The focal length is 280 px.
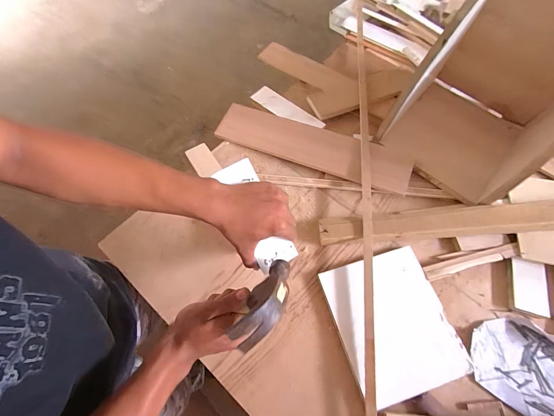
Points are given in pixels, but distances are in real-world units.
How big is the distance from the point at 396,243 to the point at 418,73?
1.124ft

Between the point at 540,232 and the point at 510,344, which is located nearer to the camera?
the point at 510,344

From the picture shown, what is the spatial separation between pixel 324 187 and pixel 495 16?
516 mm

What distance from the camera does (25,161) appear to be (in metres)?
0.303

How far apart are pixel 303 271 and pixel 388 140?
1.286 ft

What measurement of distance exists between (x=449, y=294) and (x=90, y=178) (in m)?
0.640

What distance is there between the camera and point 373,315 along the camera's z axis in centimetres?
53.4

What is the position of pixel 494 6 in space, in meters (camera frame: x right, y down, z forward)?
(0.457, -0.422, 0.598)

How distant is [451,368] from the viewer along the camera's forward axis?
48.6 centimetres

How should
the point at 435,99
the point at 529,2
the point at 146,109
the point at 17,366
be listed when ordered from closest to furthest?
the point at 17,366, the point at 529,2, the point at 435,99, the point at 146,109

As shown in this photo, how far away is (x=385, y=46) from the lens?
0.892 metres

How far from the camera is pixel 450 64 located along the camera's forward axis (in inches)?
29.15

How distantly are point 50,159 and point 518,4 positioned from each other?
0.869 meters

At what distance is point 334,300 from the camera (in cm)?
54.4

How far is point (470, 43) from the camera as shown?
2.238 ft

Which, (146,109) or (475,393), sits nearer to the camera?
(475,393)

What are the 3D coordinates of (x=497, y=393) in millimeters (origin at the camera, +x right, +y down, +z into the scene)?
(376, 317, 486)

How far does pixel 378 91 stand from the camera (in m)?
0.796

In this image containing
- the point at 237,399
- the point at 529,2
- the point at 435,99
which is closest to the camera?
the point at 237,399

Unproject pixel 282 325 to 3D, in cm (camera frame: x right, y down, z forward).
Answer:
(1.0, 22.1, 53.5)

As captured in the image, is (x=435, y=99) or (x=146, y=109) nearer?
(x=435, y=99)

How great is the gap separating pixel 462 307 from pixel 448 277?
0.195 feet

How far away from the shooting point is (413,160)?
669mm
